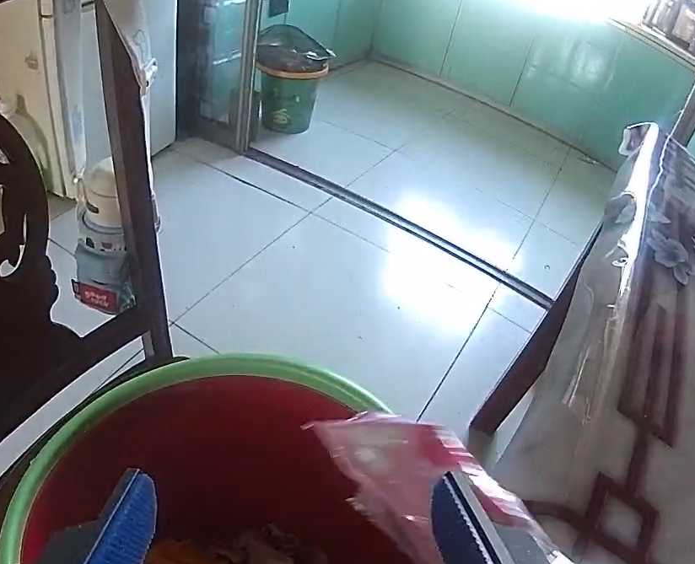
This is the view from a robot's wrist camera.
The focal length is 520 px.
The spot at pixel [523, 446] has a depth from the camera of 0.8 feet.
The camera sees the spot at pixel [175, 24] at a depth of 4.7 feet.
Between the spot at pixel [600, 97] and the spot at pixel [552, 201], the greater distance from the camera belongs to the spot at pixel [600, 97].
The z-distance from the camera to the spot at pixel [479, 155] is 6.9 feet.
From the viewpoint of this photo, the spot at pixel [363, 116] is 7.1 feet away.
